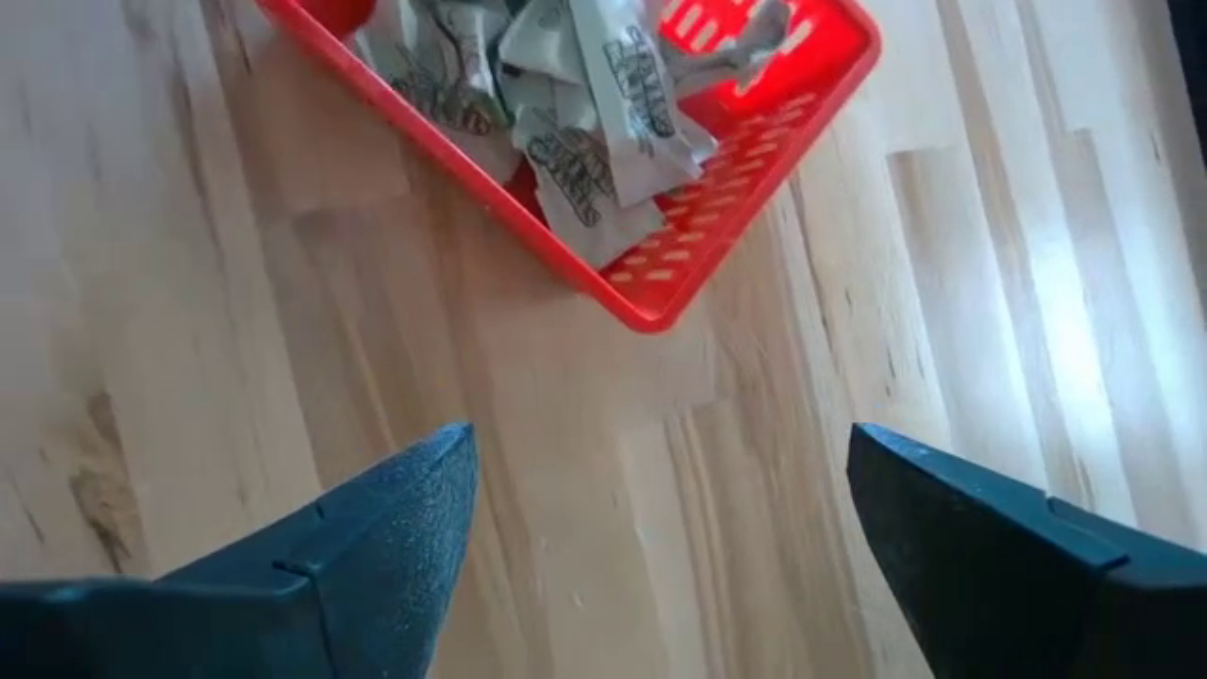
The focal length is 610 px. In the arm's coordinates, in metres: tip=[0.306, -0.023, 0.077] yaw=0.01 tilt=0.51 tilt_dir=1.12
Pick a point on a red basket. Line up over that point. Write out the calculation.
Red basket: at (768, 119)
Going straight down, the gripper lands at: (576, 425)
Gap right in the picture ≈ 0.054 m
Gap up in the picture ≈ 0.095 m
Picture right, in the arm's axes = (cos(yaw), sin(yaw)) = (cos(0.01), sin(0.01)) = (1.000, 0.010)
Picture up, in the arm's axes = (-sin(yaw), cos(yaw)) = (-0.010, 1.000)
Move = gap right × picture right + gap up × picture up = 0.054 × (1.000, 0.010) + 0.095 × (-0.010, 1.000) = (0.053, 0.096) m
New position = tip + move = (0.306, -0.023) + (0.053, 0.096) = (0.359, 0.073) m
Length of the move = √(0.053² + 0.096²) = 0.110 m
Already lined up (within 0.02 m)? 0.110 ≥ 0.02, so no
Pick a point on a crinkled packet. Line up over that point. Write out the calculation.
Crinkled packet: at (425, 40)
Going straight down, the gripper lands at: (576, 425)
Gap right in the picture ≈ -0.049 m
Gap up in the picture ≈ 0.110 m
Picture right, in the arm's axes = (cos(yaw), sin(yaw)) = (cos(0.01), sin(0.01)) = (1.000, 0.010)
Picture up, in the arm's axes = (-sin(yaw), cos(yaw)) = (-0.010, 1.000)
Move = gap right × picture right + gap up × picture up = -0.049 × (1.000, 0.010) + 0.110 × (-0.010, 1.000) = (-0.050, 0.110) m
New position = tip + move = (0.306, -0.023) + (-0.050, 0.110) = (0.256, 0.087) m
Length of the move = √((-0.050)² + 0.110²) = 0.121 m
Already lined up (within 0.02 m)? 0.121 ≥ 0.02, so no
